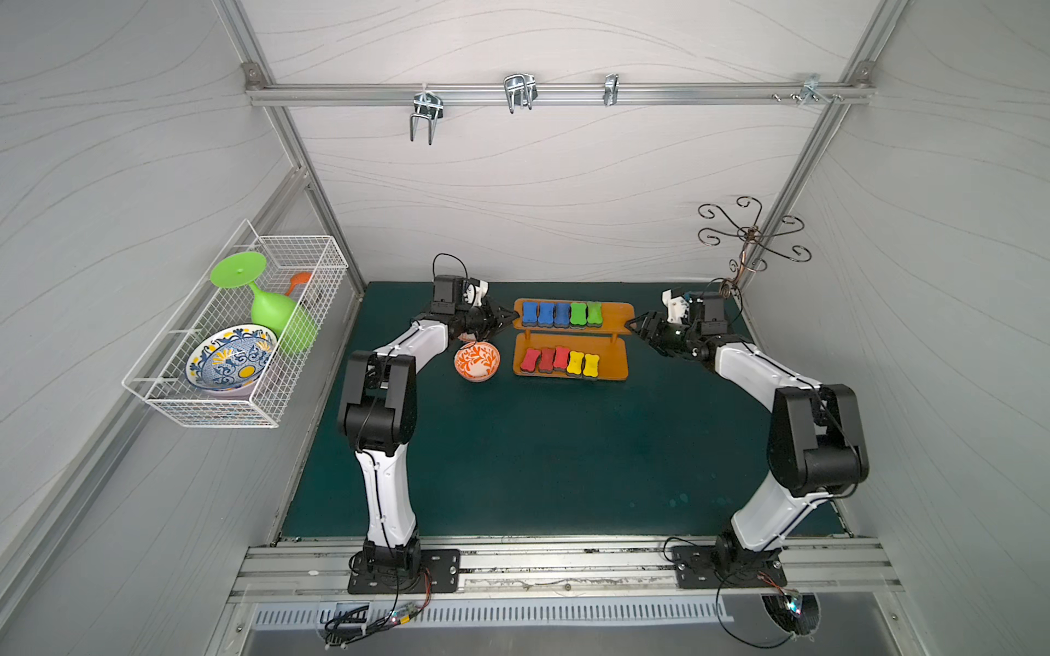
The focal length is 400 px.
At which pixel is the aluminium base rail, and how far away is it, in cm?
(489, 571), 76.7 cm
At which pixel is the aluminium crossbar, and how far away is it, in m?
(800, 94), 0.793 m
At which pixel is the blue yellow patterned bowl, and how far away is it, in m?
(235, 357), 0.641 m
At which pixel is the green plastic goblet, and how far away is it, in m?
(241, 269), 0.592 m
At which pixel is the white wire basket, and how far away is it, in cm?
(250, 338), 64.0 cm
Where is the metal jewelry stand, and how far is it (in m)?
(752, 241), 0.894 m
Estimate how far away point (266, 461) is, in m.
0.836
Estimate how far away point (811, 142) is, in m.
0.912
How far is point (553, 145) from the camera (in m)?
0.929
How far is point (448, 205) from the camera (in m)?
1.060
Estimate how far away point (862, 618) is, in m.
0.714
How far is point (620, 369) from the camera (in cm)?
103.4
